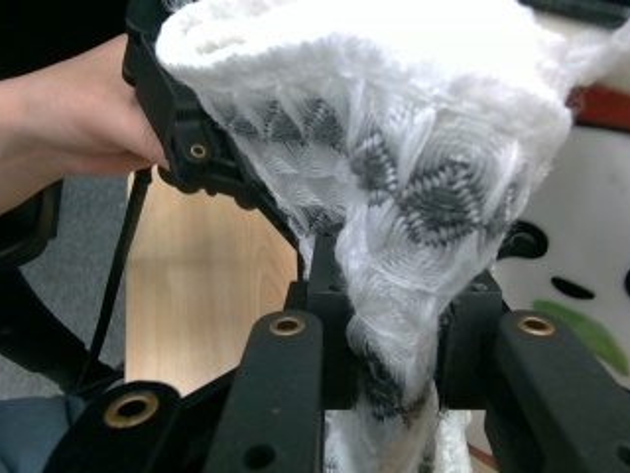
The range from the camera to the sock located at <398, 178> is 61mm.
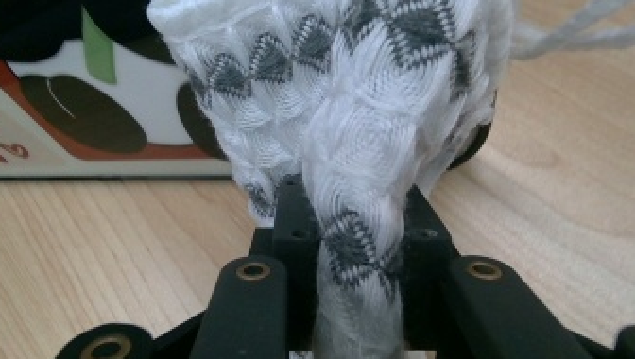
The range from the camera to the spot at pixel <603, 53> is 140mm.
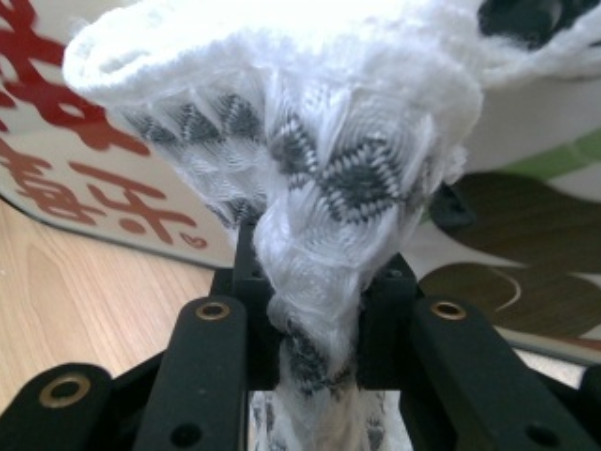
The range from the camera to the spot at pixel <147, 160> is 128mm.
